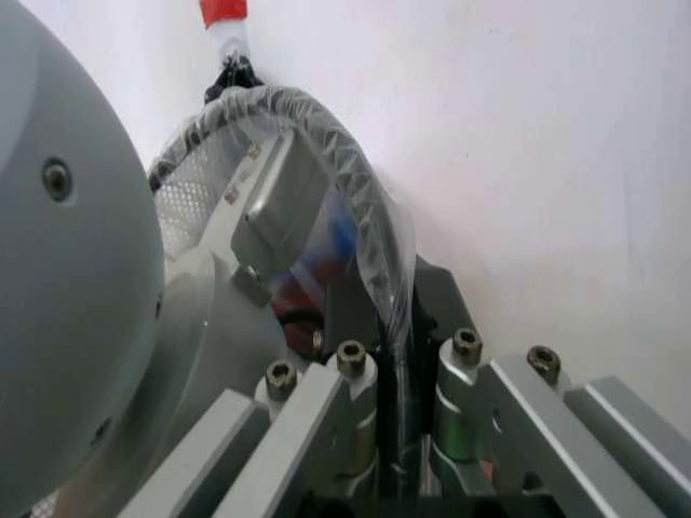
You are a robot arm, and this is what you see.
Estimate the camera's range to the spot at <528, 113>. No need to be exact. 36 centimetres
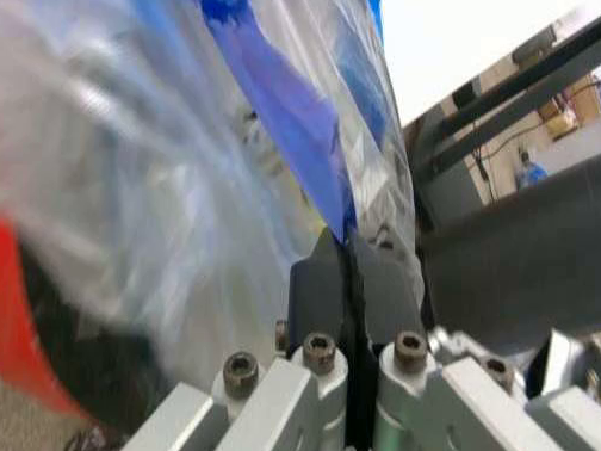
Estimate the camera's range to the spot at <506, 235>. No need to be exact. 67 centimetres
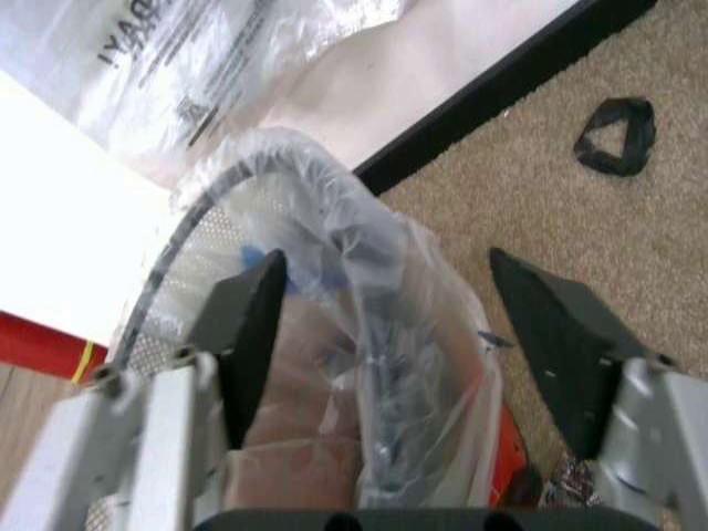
Estimate the camera's range to the spot at <304, 90>. No need to be exact. 39 centimetres
